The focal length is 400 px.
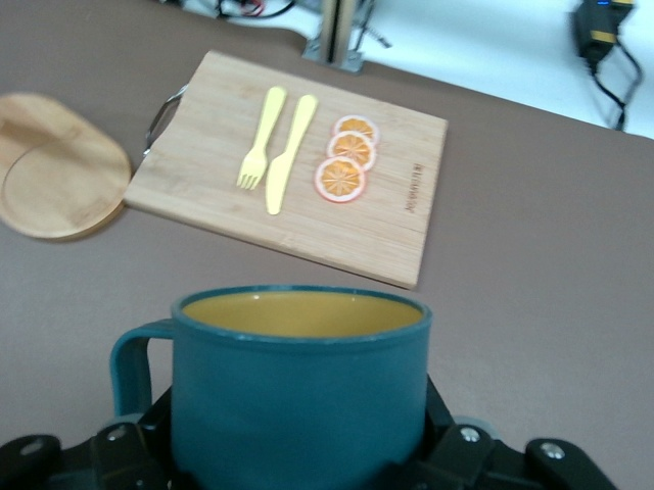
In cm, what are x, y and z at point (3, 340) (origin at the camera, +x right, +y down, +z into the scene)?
(-30.5, 8.5, 36.7)

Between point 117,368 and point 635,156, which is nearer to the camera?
point 117,368

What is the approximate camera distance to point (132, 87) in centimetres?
50.4

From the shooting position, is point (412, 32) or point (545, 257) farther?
point (412, 32)

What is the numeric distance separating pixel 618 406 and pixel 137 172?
567 mm

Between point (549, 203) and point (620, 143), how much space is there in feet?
0.561

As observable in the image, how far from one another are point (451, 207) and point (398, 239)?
0.093 m

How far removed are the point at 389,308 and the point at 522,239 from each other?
39.1 cm

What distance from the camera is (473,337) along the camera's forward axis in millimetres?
417

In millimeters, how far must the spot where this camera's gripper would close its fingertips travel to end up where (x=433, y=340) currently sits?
276

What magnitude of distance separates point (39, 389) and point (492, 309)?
0.450 m

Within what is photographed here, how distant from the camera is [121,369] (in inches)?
5.36

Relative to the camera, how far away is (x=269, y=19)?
0.594 m

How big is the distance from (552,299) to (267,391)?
44.5 cm

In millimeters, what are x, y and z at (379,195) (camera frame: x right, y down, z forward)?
(57, -62, 457)

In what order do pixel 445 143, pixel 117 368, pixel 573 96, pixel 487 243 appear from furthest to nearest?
pixel 573 96, pixel 445 143, pixel 487 243, pixel 117 368

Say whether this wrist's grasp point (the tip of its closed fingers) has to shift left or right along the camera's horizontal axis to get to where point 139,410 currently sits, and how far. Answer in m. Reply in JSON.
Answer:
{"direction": "left", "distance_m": 0.059}

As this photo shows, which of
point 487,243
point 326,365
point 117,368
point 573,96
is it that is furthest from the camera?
point 573,96

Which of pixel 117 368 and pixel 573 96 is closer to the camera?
pixel 117 368

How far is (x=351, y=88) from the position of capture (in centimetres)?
53.9

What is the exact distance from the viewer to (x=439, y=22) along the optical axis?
25.03 inches

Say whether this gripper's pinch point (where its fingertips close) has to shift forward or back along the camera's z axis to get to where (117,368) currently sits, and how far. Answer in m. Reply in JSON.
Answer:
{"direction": "back", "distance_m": 0.029}

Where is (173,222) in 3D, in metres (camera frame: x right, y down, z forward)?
(-0.173, -0.030, 0.434)

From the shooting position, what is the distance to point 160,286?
40.4 centimetres

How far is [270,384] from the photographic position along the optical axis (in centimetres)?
8.8

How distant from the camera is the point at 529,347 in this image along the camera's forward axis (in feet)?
1.375

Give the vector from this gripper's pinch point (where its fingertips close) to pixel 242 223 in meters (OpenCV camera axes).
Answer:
(-0.083, -0.090, 0.261)
